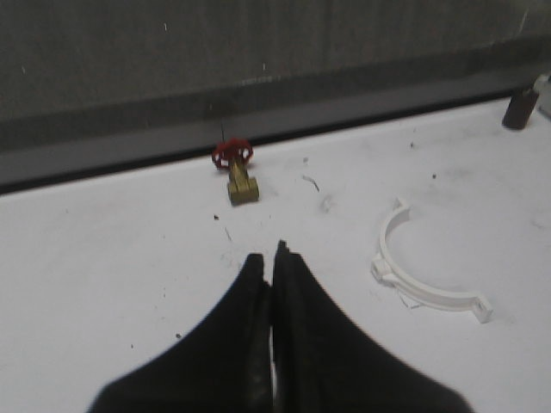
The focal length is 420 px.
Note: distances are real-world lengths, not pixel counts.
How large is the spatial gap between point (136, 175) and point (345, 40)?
0.311 meters

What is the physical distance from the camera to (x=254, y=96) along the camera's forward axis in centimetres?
53.0

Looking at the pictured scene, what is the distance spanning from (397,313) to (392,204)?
144 mm

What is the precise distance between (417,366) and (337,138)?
0.322 metres

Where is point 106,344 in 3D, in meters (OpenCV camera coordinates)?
(-0.147, 0.136, 0.368)

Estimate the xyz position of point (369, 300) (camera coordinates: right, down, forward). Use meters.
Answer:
(0.087, 0.105, 0.394)

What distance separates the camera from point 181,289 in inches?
16.07

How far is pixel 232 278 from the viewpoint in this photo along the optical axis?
0.417m

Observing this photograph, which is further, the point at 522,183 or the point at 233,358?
the point at 522,183

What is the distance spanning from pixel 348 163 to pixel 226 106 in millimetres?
171

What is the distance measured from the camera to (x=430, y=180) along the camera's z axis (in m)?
0.519

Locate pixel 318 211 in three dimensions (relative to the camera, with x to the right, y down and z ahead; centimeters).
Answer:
(4.8, 2.7, 48.4)

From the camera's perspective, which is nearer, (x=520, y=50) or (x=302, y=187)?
(x=302, y=187)

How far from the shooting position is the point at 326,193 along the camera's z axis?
1.663 feet

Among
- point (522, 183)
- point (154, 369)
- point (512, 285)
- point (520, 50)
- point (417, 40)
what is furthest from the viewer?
point (520, 50)

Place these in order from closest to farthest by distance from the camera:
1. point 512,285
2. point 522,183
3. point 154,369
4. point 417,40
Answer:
point 154,369
point 512,285
point 522,183
point 417,40

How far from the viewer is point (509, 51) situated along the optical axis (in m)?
0.589

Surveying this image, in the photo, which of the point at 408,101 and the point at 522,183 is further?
the point at 408,101

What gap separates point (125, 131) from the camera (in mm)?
514

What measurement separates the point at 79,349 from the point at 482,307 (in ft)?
1.148

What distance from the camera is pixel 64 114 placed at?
480 mm

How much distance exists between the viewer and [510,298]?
0.391 metres

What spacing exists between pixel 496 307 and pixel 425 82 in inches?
12.81
